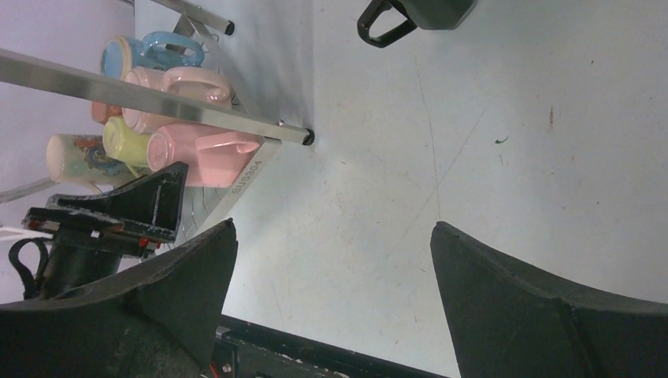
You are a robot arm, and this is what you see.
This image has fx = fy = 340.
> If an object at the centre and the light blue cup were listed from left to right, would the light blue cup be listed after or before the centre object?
before
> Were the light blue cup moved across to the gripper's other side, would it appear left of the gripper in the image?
no
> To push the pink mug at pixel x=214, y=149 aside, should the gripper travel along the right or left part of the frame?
left
